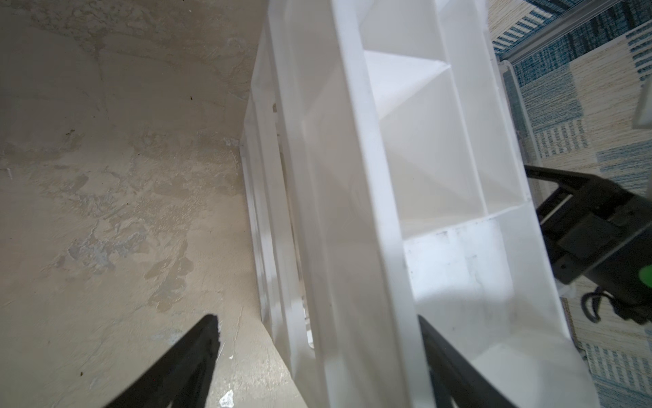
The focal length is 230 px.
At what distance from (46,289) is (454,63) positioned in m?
0.397

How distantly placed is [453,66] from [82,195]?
36.2cm

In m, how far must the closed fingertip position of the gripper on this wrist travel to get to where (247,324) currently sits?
0.230

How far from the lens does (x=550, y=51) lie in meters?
0.578

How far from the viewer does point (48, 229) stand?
233 millimetres

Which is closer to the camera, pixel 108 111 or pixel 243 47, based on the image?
pixel 108 111

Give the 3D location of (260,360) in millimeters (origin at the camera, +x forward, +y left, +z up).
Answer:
(285, 68, -189)

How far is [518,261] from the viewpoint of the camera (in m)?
0.174

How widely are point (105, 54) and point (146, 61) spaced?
0.042 m

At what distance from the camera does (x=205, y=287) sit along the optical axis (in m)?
0.276

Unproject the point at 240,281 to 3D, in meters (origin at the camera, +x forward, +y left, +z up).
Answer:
(0.290, 0.095, -0.099)

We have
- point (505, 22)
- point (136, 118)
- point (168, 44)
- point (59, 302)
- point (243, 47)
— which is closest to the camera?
point (59, 302)

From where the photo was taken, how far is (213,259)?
0.283 meters

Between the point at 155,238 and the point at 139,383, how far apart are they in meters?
0.246

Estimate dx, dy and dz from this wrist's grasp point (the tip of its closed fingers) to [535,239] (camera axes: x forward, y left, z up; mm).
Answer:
(73, -163, 22)

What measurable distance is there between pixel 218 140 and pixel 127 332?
0.747 ft

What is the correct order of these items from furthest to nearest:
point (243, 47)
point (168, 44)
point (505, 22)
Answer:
point (505, 22) > point (243, 47) > point (168, 44)

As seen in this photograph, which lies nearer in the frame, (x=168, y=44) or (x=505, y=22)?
(x=168, y=44)

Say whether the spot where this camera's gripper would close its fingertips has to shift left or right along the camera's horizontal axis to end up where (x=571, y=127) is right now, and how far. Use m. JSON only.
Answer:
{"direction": "right", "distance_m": 0.626}

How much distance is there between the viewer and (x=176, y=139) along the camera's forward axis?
29.0 centimetres

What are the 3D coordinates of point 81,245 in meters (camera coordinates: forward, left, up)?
(0.240, 0.246, -0.047)

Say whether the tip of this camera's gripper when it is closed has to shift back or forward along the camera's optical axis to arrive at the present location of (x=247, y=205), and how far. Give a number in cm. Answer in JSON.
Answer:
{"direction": "forward", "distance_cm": 19.7}

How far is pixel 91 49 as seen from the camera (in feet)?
0.892

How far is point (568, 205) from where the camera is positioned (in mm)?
164

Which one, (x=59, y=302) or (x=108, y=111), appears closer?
(x=59, y=302)

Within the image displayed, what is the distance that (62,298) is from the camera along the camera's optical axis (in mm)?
229

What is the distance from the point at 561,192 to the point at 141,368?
16.39 inches
